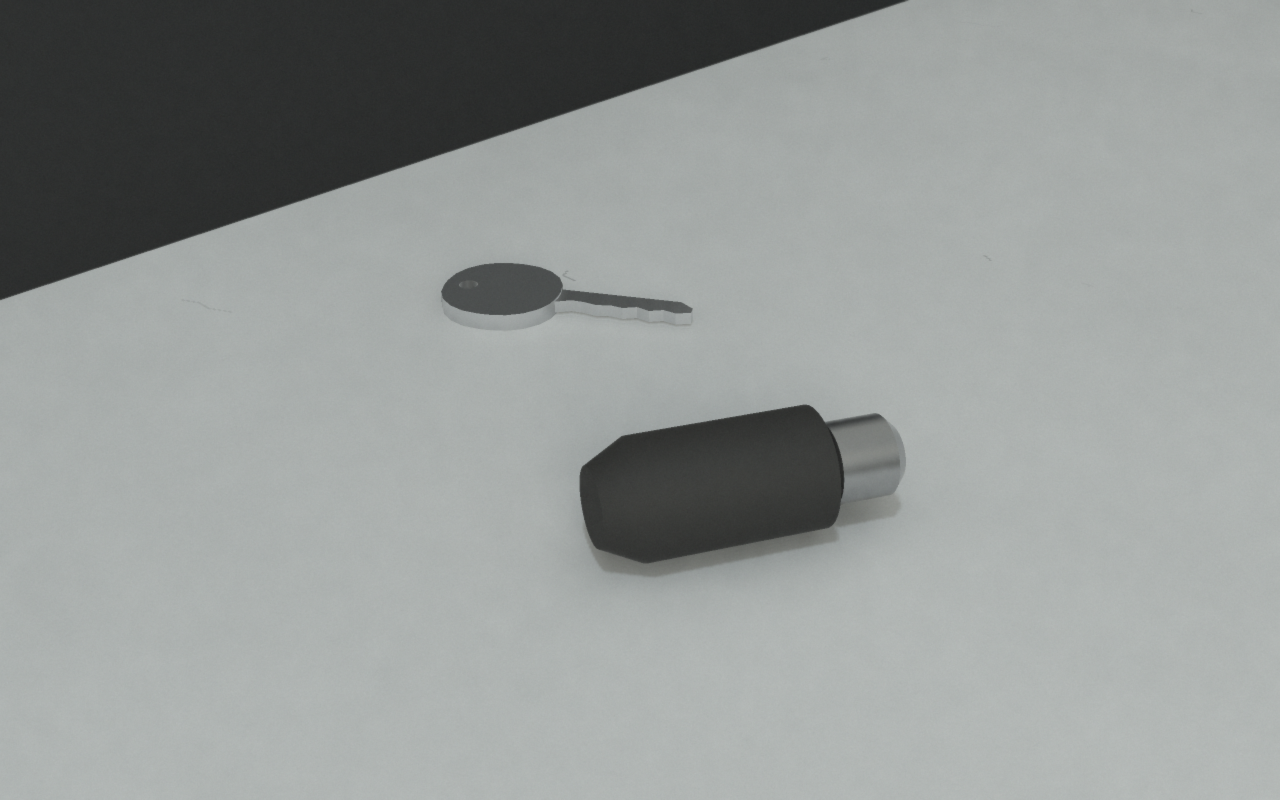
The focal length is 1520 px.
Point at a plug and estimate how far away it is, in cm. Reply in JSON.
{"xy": [734, 481], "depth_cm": 23.2}
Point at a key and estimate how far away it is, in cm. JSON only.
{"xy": [538, 299], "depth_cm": 31.6}
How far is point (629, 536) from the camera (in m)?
0.231
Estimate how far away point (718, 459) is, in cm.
23.3
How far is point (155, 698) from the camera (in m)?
0.214
